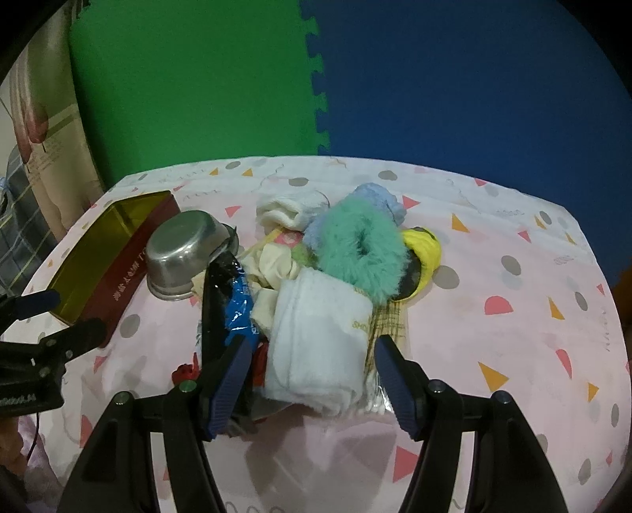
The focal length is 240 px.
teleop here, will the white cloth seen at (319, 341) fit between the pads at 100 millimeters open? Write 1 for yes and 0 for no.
1
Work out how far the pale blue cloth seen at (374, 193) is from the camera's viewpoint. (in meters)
About 0.227 meters from the camera.
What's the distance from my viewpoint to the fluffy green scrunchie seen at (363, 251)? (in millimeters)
Approximately 182 millimeters.
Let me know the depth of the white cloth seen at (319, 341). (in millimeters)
About 127 millimeters from the camera.
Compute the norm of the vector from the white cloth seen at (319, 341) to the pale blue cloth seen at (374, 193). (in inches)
Roughly 6.4 inches in a straight line.
